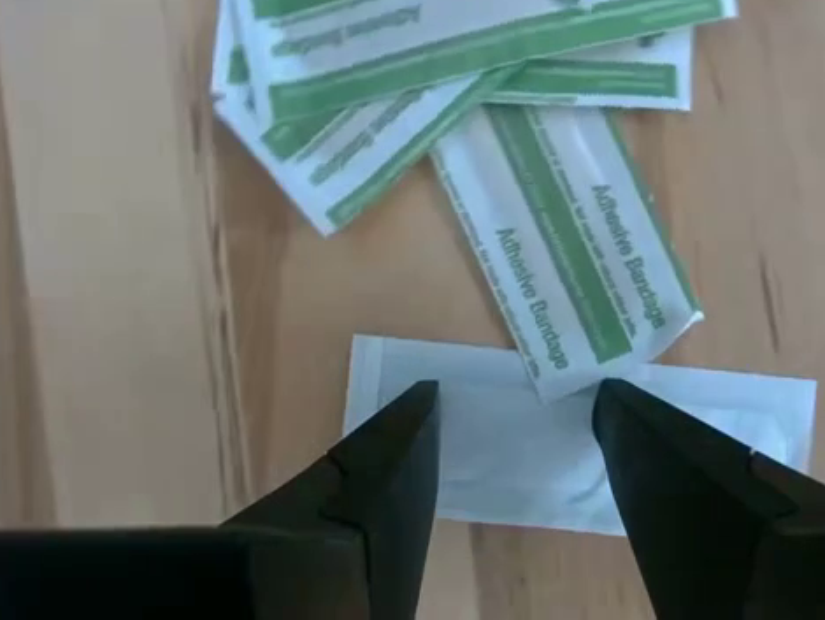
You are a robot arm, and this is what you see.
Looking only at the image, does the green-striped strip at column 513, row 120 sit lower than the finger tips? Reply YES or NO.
NO.
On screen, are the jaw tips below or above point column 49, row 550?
The jaw tips appear above point column 49, row 550 in the camera image.
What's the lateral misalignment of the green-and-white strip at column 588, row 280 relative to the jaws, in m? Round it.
Something like 0.01 m right.
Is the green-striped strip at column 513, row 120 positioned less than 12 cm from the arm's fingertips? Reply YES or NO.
YES.
